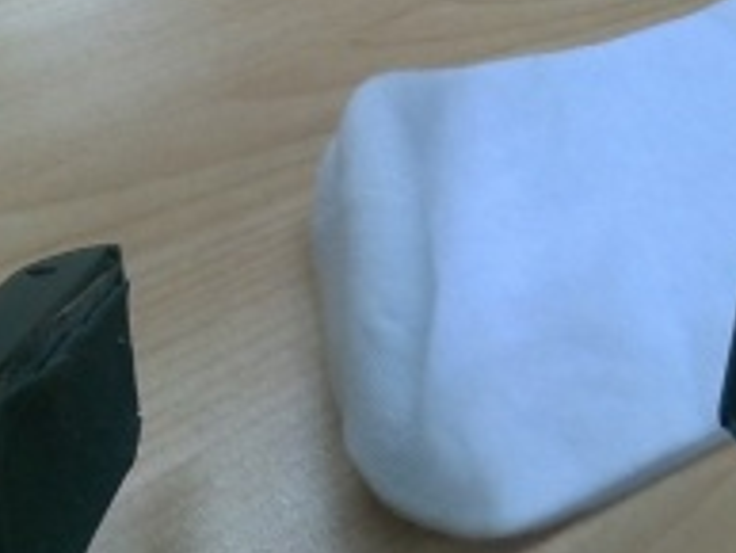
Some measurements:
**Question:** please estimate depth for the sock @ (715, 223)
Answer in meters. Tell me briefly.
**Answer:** The z-distance from the camera to the sock @ (715, 223) is 0.155 meters.

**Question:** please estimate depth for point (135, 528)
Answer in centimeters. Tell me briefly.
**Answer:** The camera is separated from point (135, 528) by 12.5 centimeters.

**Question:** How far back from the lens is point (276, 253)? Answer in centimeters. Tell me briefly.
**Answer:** In camera coordinates, point (276, 253) has a depth of 15.3 centimeters.

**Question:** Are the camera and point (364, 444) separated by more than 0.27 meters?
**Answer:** nope

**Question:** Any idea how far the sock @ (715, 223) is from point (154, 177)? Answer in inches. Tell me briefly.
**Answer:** The sock @ (715, 223) and point (154, 177) sit about 4.2 inches from each other.

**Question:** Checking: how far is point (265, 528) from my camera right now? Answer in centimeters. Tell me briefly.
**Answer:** The range from the camera to point (265, 528) is 12.7 centimeters.

